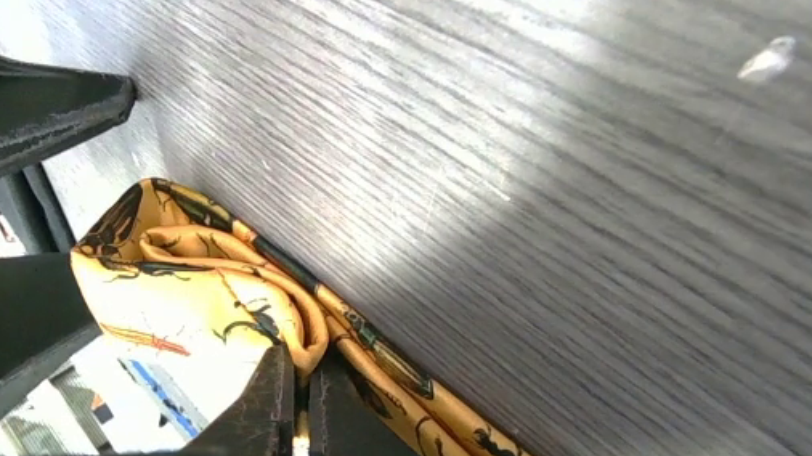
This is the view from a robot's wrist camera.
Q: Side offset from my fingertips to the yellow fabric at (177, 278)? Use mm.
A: I'd say 30 millimeters to the left.
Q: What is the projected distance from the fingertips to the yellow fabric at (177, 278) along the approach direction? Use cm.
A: Close to 1.3 centimeters.
